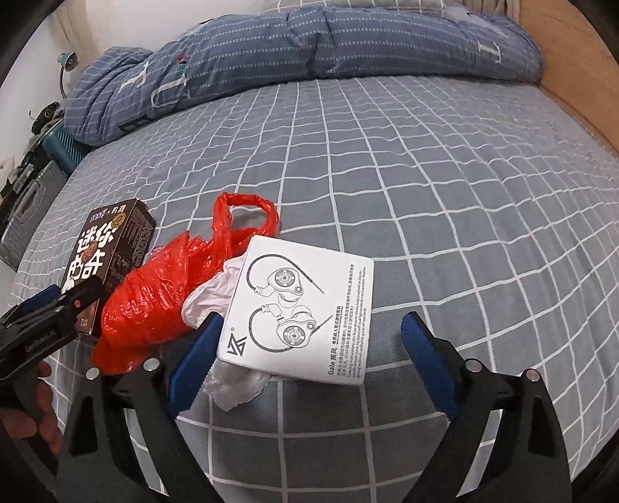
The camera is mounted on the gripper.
Q1. What width must the gripper clear to close on the white earphone box? [cm] Tell me briefly.
A1. Somewhere near 6.8 centimeters.

Q2. What's the distance between the red bag at pixel (140, 315) and the white earphone box at pixel (297, 318)? [cm] Tell me briefly.
A2. It comes to 9.9 centimeters.

